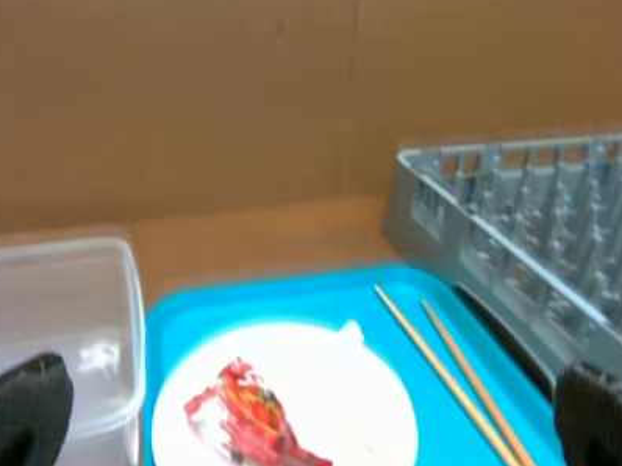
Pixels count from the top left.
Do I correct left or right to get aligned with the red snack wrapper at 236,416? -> Left.
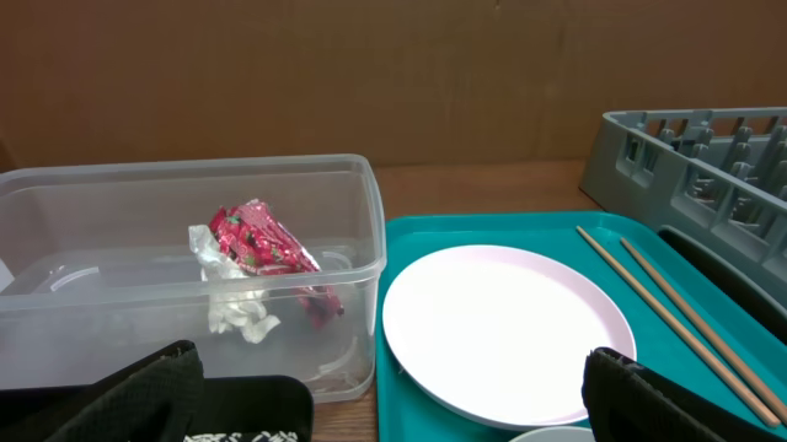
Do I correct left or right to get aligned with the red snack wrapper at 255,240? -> Left.
